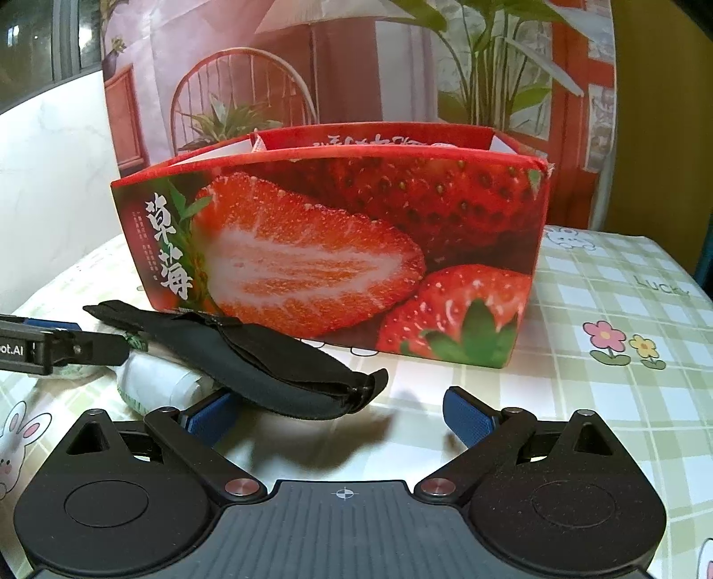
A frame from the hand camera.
Which is farther away in this picture, pixel (416, 413) or pixel (209, 309)?
Options: pixel (416, 413) | pixel (209, 309)
pixel (209, 309)
Range to pixel (460, 70)?
Options: 391 millimetres | 135 millimetres | 666 millimetres | 230 millimetres
391 millimetres
is the camera less than 700 millimetres away from pixel (371, 63)
Options: No | Yes
Yes
How long would a straight line from pixel (209, 309) to pixel (302, 400) be?
Options: 152 millimetres | 693 millimetres | 324 millimetres | 71 millimetres
152 millimetres
If I'm looking through this camera, how far away is pixel (244, 479)?
Options: 112 millimetres | 60 millimetres | 32 millimetres
60 millimetres
Pick the nearer of pixel (96, 301) and pixel (302, 400).
Options: pixel (96, 301) | pixel (302, 400)
pixel (302, 400)
